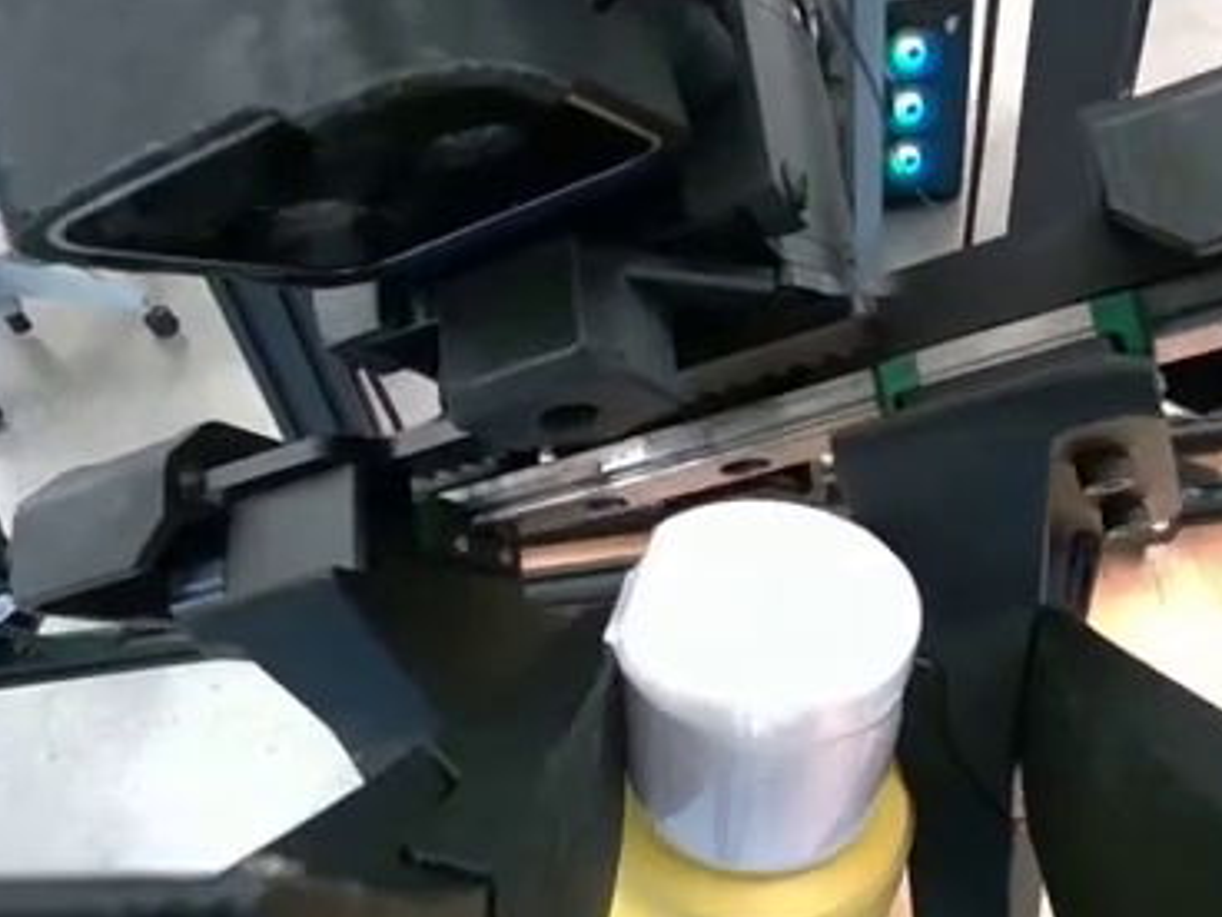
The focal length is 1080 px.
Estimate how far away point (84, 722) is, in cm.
153.6
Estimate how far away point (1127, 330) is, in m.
0.112
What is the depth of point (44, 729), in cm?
153.6
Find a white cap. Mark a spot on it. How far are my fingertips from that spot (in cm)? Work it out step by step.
Where the fingertips would meet: pixel (830, 663), depth ≈ 10.9 cm
White cap: pixel (765, 632), depth ≈ 8.9 cm
Forward = object depth - fingertip depth = 8.9 - 10.9 = -2.0 cm
Right of the fingertips ≈ -0.7 cm
Down from the fingertips ≈ -0.6 cm
Total distance = sqrt(forward^2 + right^2 + down^2) = sqrt((-2.0)^2 + (-0.7)^2 + (-0.6)^2) = 2.2 cm
